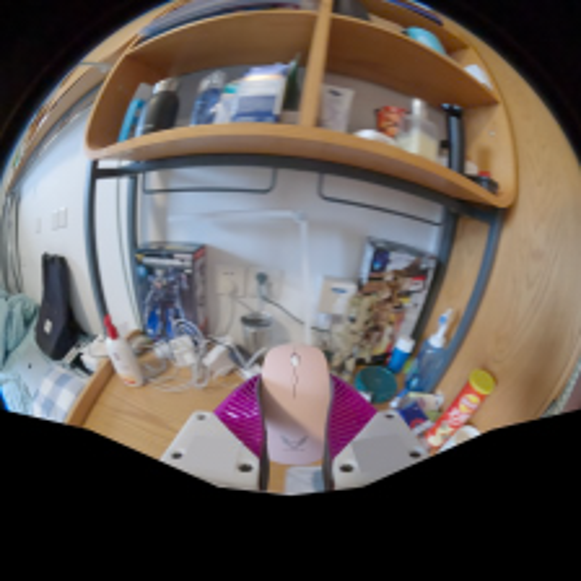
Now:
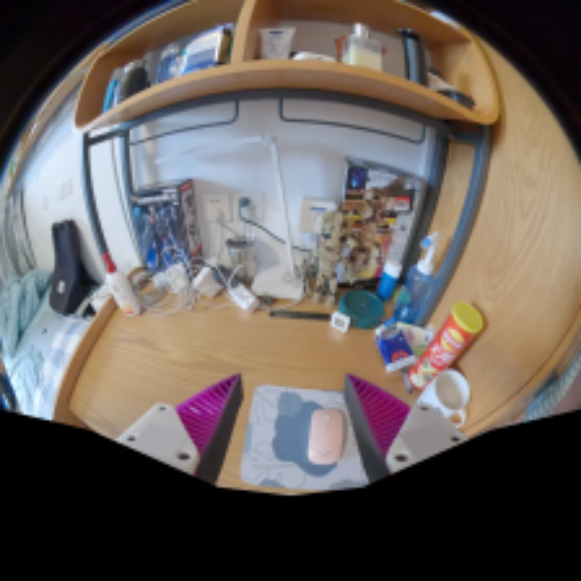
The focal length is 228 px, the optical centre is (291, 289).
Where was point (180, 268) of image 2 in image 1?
[187, 341]
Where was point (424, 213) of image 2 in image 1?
[432, 289]
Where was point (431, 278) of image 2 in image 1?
[442, 350]
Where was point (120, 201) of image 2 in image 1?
[121, 254]
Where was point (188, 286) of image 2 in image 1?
[198, 363]
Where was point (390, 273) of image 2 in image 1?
[402, 348]
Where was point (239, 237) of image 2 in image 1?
[255, 314]
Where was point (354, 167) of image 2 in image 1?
[378, 249]
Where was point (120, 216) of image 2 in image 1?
[120, 271]
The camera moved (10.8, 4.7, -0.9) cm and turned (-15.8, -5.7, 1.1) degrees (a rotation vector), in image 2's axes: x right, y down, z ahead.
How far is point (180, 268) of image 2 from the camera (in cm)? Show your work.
Match in image 1: (187, 341)
Lens distortion: too large to triangulate
Depth ~ 63.1 cm
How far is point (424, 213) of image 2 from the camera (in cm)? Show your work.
Match in image 1: (432, 289)
Lens distortion: too large to triangulate
Depth ~ 52.1 cm
